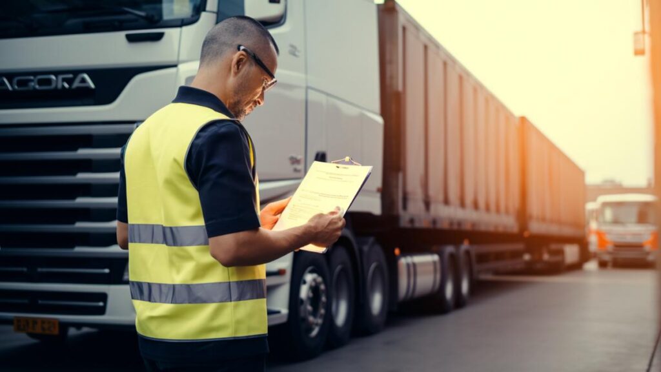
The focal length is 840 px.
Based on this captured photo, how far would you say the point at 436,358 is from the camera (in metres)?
7.49

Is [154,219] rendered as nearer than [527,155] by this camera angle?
Yes

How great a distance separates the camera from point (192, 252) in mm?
2176

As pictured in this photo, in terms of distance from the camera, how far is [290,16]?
659 cm

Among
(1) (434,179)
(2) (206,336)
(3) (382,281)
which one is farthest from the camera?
(1) (434,179)

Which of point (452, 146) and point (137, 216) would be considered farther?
point (452, 146)

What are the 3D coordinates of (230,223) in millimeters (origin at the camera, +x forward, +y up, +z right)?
(2107, -94, -249)

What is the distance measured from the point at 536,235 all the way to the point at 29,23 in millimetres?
17408

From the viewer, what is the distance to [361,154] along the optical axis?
8180mm

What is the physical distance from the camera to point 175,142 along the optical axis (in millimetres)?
2182

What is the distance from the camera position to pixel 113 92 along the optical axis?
5.84 m

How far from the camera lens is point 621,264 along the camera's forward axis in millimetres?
33188

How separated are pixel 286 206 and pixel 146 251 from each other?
0.49m

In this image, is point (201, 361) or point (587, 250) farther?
point (587, 250)

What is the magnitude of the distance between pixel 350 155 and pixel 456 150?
5037mm

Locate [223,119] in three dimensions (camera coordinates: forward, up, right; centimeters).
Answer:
(216, 17, -27)

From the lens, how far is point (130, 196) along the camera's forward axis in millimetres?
2371

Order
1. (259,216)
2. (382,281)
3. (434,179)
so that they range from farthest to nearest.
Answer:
1. (434,179)
2. (382,281)
3. (259,216)

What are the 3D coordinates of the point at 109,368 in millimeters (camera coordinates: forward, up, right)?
(6801, -1469, -1781)

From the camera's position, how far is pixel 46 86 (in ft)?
19.6

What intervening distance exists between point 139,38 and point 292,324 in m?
2.54

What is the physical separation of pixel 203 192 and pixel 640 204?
31.7 meters

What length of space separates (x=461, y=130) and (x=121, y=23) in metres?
7.76
